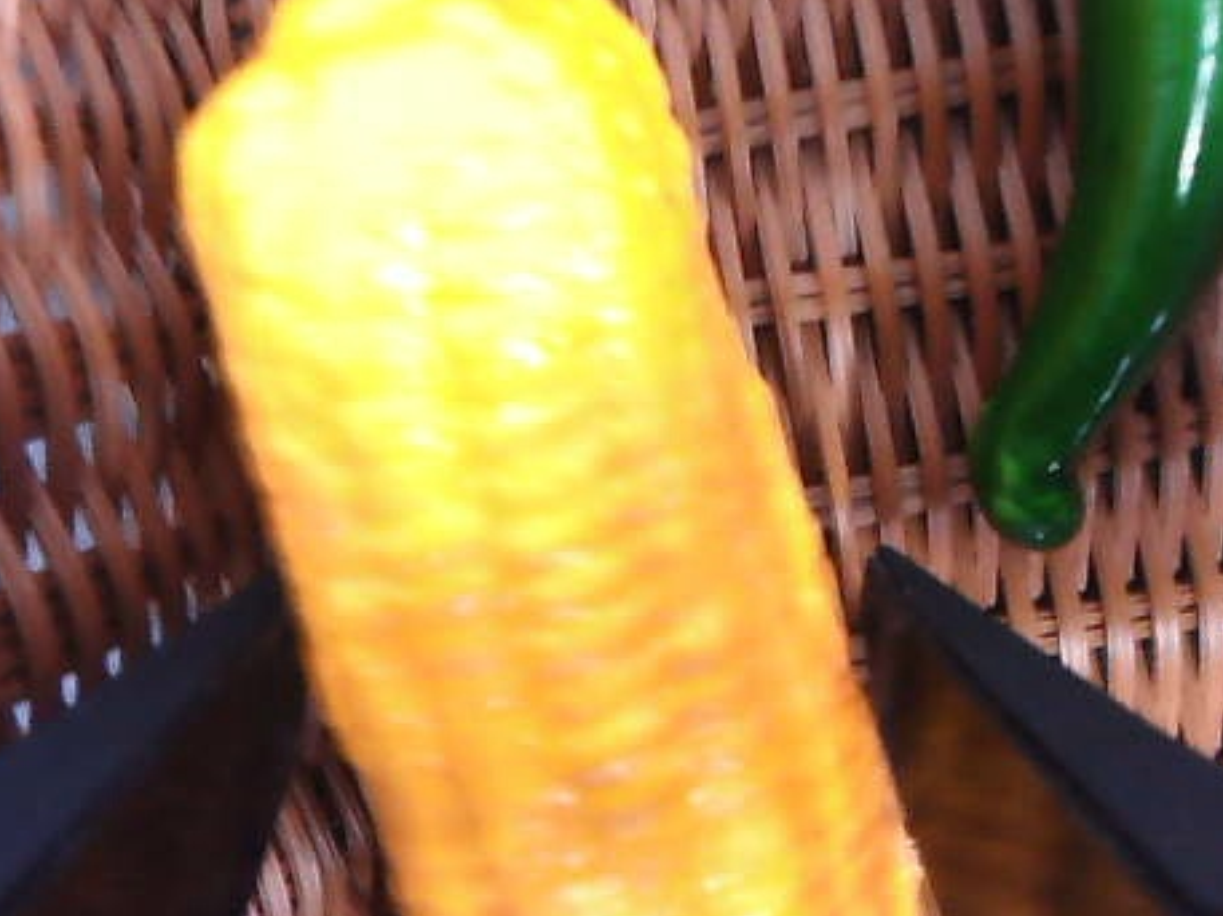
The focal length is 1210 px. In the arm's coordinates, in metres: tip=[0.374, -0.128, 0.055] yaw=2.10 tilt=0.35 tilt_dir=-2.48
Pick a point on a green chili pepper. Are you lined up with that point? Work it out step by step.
Green chili pepper: at (1152, 81)
Spot straight below the gripper: (602, 588)
Offset right in the image ~ 0.054 m
Offset up in the image ~ 0.051 m
Image right, in the arm's axes = (cos(yaw), sin(yaw)) = (cos(2.10), sin(2.10)) = (-0.505, 0.863)
Image up, in the arm's axes = (-sin(yaw), cos(yaw)) = (-0.863, -0.505)
Move = offset right * image right + offset up * image up = 0.054 * (-0.505, 0.863) + 0.051 * (-0.863, -0.505) = (-0.071, 0.021) m
New position = tip + move = (0.374, -0.128) + (-0.071, 0.021) = (0.303, -0.107) m
Distance to move = sqrt((-0.071)**2 + 0.021**2) = 0.074 m
Lined up (within 0.02 m)? 0.074 >= 0.02, so no
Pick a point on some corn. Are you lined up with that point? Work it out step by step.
Corn: at (520, 537)
Spot straight below the gripper: (602, 588)
Offset right in the image ~ -0.005 m
Offset up in the image ~ 0.011 m
Image right, in the arm's axes = (cos(yaw), sin(yaw)) = (cos(2.10), sin(2.10)) = (-0.505, 0.863)
Image up, in the arm's axes = (-sin(yaw), cos(yaw)) = (-0.863, -0.505)
Move = offset right * image right + offset up * image up = -0.005 * (-0.505, 0.863) + 0.011 * (-0.863, -0.505) = (-0.007, -0.010) m
New position = tip + move = (0.374, -0.128) + (-0.007, -0.010) = (0.367, -0.138) m
Distance to move = sqrt((-0.007)**2 + (-0.010)**2) = 0.012 m
Lined up (within 0.02 m)? 0.012 < 0.02, so yes
